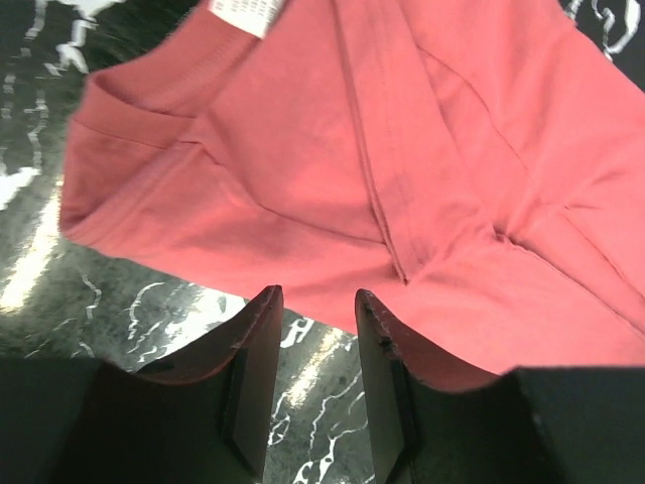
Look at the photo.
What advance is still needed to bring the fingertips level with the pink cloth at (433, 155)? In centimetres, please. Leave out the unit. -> 11.4
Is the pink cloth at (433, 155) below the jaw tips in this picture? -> no
